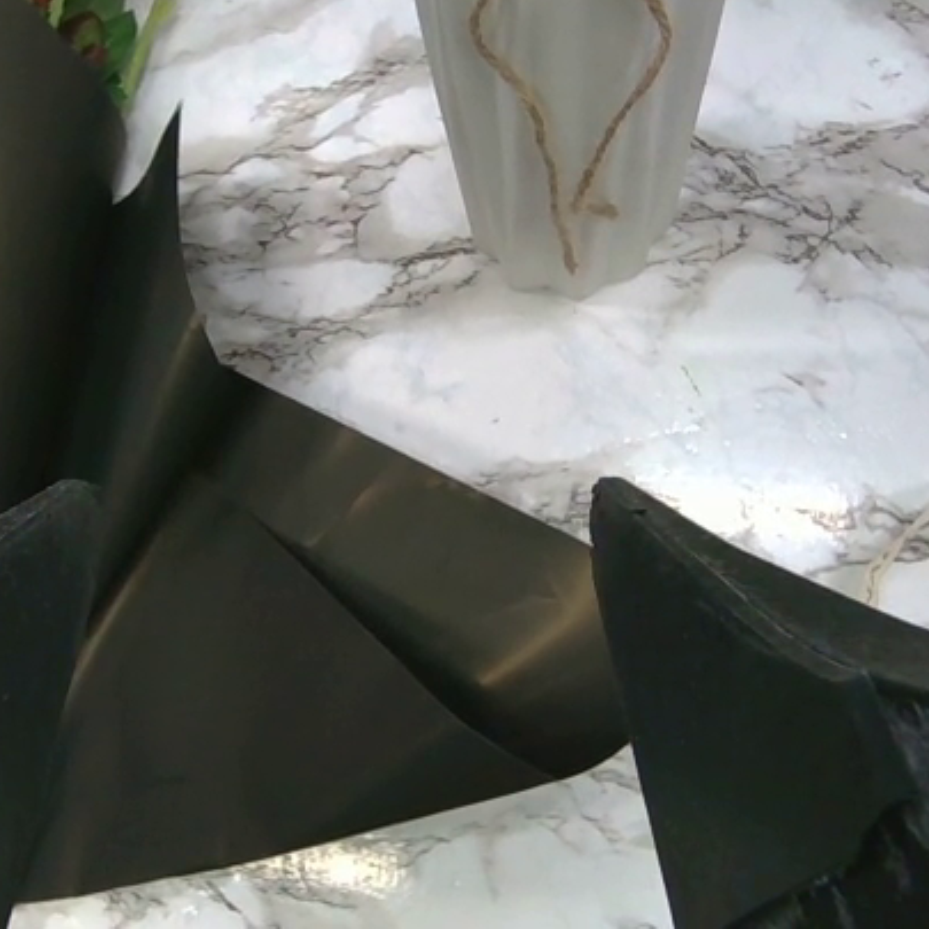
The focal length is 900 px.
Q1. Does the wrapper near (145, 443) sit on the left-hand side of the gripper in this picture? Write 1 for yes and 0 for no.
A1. 1

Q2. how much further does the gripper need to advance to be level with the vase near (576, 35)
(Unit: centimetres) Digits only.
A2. 10.3

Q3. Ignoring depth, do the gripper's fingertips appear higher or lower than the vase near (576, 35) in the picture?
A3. lower

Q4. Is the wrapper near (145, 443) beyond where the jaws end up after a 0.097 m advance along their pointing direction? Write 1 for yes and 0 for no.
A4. 1

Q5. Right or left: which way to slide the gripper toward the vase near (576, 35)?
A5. right

